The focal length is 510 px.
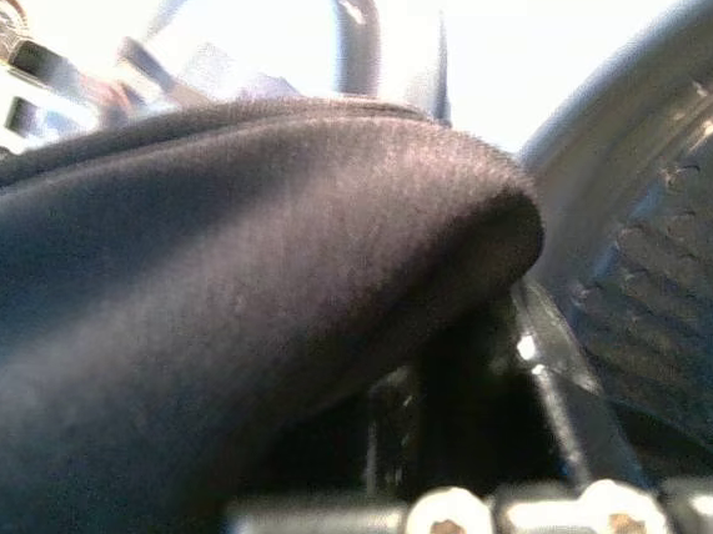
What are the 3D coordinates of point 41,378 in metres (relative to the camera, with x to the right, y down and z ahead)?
(-0.040, 0.014, 0.065)

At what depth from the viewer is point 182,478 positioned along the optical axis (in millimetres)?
69

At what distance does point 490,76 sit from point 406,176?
175 millimetres

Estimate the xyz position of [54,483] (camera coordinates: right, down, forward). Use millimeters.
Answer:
(-38, 27, 65)

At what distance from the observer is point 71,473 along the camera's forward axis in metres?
0.065

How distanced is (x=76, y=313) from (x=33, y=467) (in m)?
0.019

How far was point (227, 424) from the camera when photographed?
0.225 ft

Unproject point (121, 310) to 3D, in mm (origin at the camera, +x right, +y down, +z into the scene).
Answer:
(-31, 6, 68)

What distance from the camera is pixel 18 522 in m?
0.064

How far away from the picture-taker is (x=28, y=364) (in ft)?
0.214

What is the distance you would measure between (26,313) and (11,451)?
0.017 metres

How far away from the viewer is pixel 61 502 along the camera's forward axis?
0.214 ft

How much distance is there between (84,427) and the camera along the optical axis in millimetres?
65

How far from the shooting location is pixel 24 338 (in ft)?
0.217

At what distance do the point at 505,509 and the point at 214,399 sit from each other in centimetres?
3.9

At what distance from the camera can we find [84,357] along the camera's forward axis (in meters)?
0.066

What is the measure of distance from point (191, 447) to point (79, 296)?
0.082ft
